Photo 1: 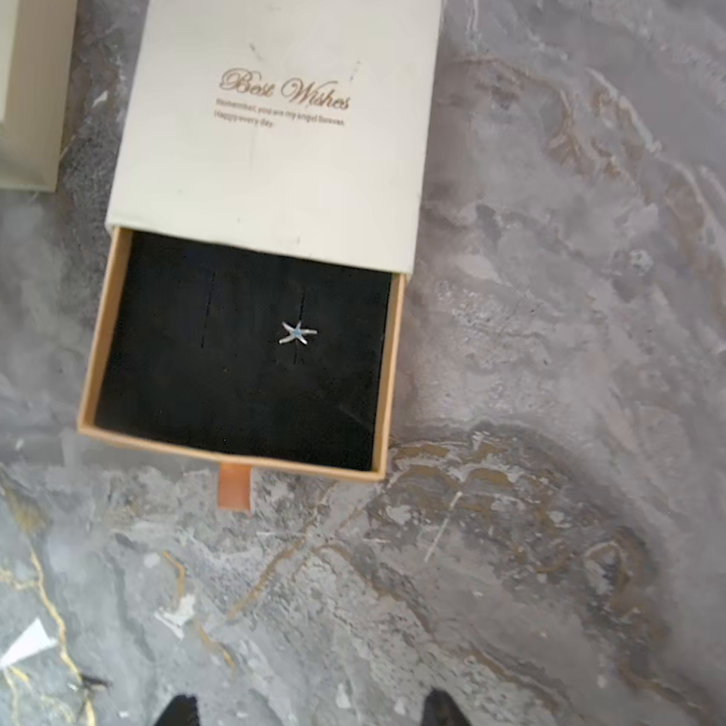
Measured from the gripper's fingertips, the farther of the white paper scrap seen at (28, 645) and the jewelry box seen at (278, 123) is the jewelry box.
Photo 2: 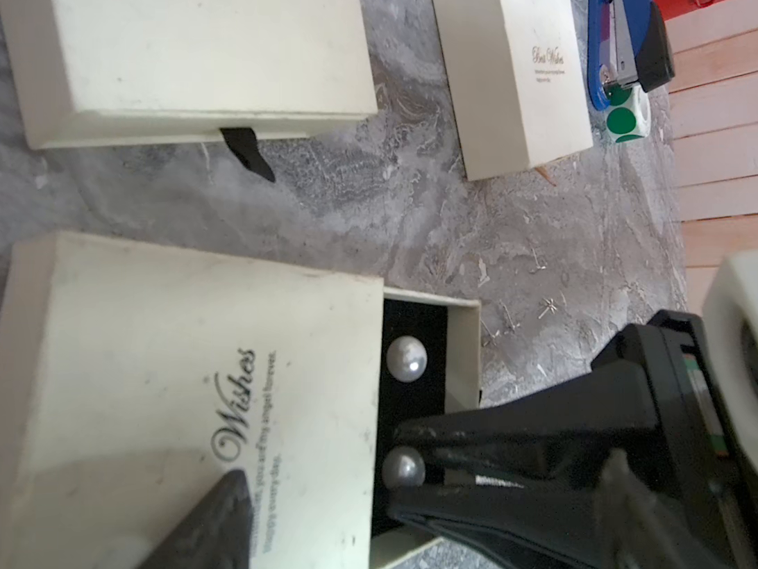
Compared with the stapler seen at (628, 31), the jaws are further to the left in the image.
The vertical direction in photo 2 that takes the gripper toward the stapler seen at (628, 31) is up.
